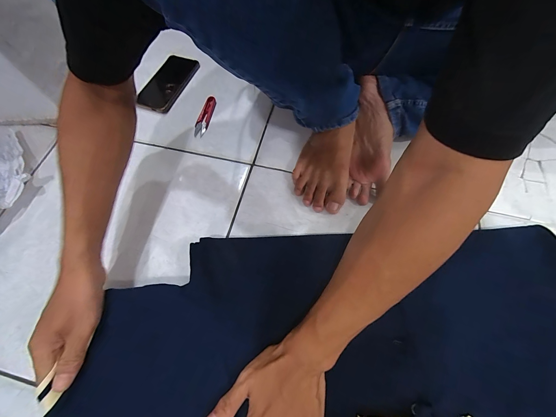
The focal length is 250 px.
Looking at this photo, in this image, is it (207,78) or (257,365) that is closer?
(257,365)

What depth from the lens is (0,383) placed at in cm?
33.0

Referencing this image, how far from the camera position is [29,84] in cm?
49.0

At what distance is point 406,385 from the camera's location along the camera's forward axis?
0.280 meters

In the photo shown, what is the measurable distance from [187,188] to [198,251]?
0.432 feet

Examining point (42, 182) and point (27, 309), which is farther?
point (42, 182)

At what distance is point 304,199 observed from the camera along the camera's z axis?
42.7 centimetres

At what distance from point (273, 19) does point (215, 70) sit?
44.4cm

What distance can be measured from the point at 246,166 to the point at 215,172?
0.059 m

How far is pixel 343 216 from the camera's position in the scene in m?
0.423

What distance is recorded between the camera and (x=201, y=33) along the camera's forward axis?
20.0cm

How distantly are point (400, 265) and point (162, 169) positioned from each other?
43.7 centimetres

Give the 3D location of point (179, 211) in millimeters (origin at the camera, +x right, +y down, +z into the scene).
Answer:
(-169, 5, 431)

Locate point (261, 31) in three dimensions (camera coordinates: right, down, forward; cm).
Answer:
(-1.4, -14.8, 21.1)

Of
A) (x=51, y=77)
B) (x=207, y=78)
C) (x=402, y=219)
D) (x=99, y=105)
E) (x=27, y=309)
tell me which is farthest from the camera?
(x=207, y=78)

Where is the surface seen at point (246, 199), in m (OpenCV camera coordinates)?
(-0.056, -0.016, 0.442)

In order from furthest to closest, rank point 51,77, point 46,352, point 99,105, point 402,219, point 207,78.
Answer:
point 207,78
point 51,77
point 99,105
point 46,352
point 402,219

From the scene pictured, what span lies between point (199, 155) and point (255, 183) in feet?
0.422

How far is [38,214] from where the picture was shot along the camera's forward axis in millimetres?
437

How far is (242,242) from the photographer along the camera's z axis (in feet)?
1.335

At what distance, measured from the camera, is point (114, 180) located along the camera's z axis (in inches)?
13.25

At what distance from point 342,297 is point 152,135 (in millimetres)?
474

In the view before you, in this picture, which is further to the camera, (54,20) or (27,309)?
(54,20)
